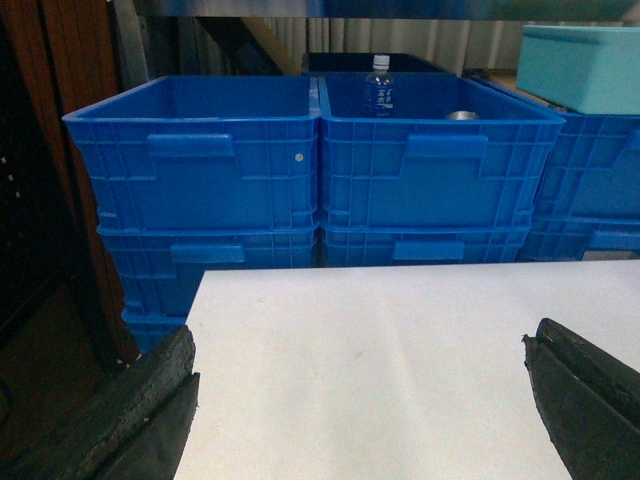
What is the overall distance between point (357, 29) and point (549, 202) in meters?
1.626

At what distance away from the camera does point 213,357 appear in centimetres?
43.8

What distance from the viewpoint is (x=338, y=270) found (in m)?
0.584

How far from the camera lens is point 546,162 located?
0.592 metres

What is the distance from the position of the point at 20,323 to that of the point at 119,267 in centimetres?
37.3

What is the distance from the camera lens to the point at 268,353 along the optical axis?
443mm

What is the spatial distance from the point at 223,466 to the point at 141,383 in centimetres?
29.7

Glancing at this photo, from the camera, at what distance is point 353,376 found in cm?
41.6

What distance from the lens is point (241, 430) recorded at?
0.360 meters

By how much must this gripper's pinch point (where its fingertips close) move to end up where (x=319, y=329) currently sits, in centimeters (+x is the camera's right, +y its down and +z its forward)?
(-2.0, 7.2, 37.9)

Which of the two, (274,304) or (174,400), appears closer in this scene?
(174,400)

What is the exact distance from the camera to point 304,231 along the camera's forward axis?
57.1 cm

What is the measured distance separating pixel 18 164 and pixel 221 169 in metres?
0.572

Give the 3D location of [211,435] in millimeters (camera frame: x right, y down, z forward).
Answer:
(-104, 164, 355)

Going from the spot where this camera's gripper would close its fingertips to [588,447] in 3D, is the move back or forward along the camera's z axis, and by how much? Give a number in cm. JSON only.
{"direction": "back", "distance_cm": 2.1}

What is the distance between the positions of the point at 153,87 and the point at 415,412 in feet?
2.315

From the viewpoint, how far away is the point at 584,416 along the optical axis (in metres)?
0.079

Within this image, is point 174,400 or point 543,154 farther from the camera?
point 543,154

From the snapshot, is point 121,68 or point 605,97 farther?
point 121,68

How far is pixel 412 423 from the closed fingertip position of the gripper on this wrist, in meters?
0.308

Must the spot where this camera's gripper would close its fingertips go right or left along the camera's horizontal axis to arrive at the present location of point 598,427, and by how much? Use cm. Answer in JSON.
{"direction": "right", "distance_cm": 4.1}

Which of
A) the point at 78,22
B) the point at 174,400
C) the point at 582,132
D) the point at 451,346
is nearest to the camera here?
the point at 174,400

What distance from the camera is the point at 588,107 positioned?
0.538 meters

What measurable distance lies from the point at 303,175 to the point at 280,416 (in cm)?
29.9

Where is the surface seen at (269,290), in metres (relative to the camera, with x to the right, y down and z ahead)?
(-0.080, 0.055, 0.541)

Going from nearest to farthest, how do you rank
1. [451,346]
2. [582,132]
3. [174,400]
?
[174,400], [451,346], [582,132]

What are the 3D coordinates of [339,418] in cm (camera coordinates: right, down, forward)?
(0.9, 15.5, 37.1)
